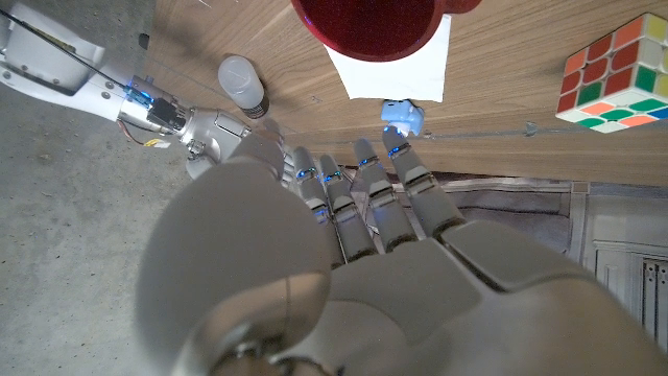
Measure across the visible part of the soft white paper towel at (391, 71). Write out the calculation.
Actual span ≈ 15.6 cm
Edges: (344, 84), (446, 57)
Span in pixels = √((446 - 344)² + (84 - 57)²) = 106 px
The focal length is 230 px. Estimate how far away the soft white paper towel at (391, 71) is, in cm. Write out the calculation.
Depth = focal length × actual span / span in pixels = 230 × 15.6 / 106 = 33.8 cm
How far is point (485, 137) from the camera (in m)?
0.43
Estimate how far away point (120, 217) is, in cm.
58.6
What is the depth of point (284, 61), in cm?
35.6
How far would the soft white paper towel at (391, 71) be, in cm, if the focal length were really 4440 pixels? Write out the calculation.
Depth = focal length × actual span / span in pixels = 4440 × 15.6 / 106 = 653.4 cm
